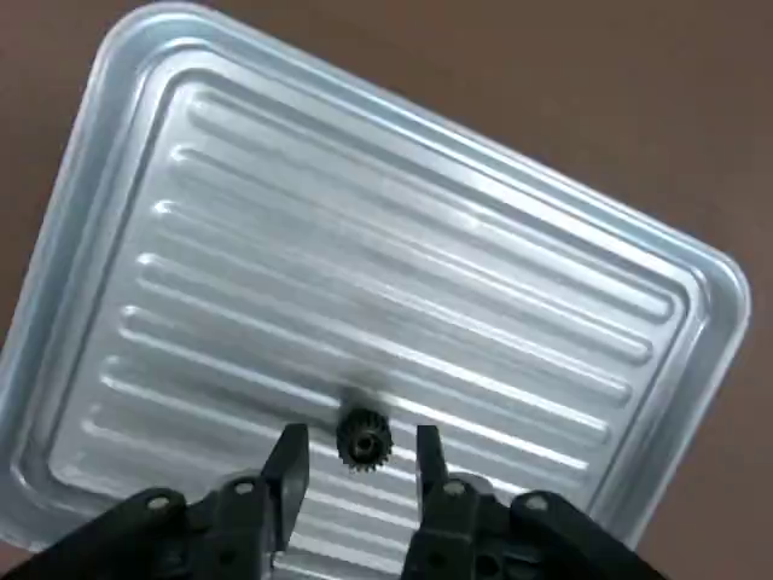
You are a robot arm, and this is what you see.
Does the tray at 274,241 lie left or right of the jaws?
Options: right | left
left

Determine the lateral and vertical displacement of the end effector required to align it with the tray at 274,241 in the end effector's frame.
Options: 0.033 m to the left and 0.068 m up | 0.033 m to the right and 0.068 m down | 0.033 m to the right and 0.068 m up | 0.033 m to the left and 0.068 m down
0.033 m to the left and 0.068 m up

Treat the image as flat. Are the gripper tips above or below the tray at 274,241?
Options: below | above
below

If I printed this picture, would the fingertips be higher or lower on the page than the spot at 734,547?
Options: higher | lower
higher

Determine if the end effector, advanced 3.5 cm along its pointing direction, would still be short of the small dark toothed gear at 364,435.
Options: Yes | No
No

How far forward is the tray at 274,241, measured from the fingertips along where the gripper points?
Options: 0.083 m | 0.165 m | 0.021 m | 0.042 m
0.021 m

